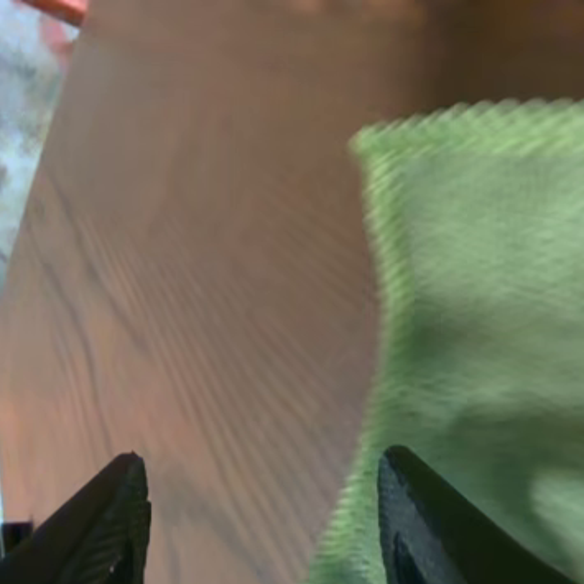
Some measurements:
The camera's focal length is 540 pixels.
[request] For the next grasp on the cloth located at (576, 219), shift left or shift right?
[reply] right
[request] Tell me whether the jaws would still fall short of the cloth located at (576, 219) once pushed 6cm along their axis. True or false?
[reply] False.
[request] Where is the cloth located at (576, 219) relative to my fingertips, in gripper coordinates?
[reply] Right by 6.2cm, then up by 4.2cm, then forward by 2.7cm.
